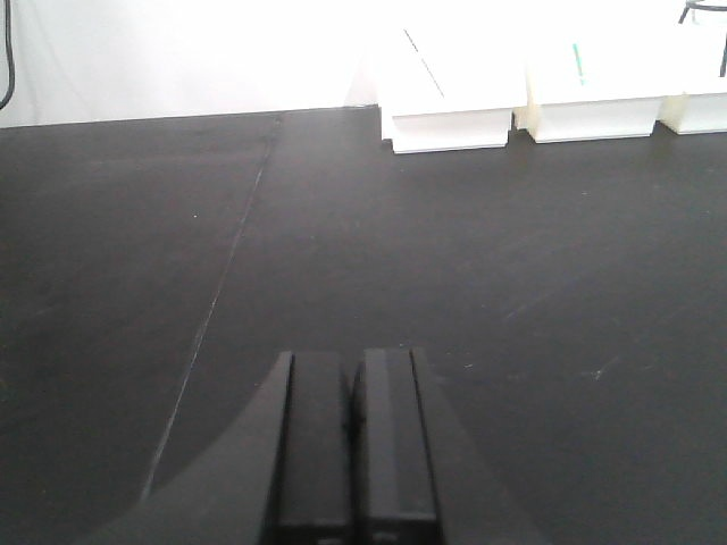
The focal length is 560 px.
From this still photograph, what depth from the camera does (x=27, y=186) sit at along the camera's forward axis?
62.5 centimetres

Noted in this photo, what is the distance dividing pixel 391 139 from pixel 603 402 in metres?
0.451

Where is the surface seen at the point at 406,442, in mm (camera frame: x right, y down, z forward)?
(8, 30, 85)

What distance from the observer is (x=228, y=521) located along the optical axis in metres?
0.066

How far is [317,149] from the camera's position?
0.673 metres

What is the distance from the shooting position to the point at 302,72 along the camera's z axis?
0.808 metres

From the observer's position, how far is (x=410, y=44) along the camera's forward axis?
0.649 meters

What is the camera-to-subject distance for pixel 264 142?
0.704 meters

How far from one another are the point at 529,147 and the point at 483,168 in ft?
0.270

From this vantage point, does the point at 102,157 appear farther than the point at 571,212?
Yes

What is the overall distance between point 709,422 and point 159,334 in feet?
1.069

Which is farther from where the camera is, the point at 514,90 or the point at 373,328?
the point at 514,90

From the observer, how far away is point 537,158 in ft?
1.971

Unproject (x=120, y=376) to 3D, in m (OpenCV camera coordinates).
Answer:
(-0.140, 0.079, 0.345)

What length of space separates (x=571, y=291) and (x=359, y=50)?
1.726 feet

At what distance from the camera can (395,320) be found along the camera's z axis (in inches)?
14.75

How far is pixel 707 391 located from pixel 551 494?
117 mm

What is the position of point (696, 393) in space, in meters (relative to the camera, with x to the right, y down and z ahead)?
(0.186, 0.078, 0.304)

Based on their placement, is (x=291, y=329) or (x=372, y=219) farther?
(x=372, y=219)

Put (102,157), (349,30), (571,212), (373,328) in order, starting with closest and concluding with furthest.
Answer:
1. (373,328)
2. (571,212)
3. (102,157)
4. (349,30)

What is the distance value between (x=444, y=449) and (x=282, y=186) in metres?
0.516

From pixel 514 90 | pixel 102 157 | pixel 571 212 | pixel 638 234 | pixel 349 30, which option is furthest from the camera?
pixel 349 30

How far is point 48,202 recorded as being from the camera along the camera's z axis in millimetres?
583
